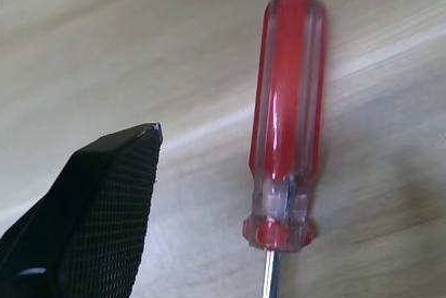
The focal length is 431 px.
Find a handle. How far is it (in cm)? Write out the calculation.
Location: (290, 107)
Edge pixels: (255, 119), (320, 125)
Apparent span = √((320 - 255)² + (125 - 119)²) = 65 px
True span ≈ 2.3 cm
Distance from the camera = focal length × true span / apparent span = 431 × 2.3 / 65 = 15.3 cm
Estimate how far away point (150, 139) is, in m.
0.096
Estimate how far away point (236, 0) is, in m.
0.173
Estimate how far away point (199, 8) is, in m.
0.176
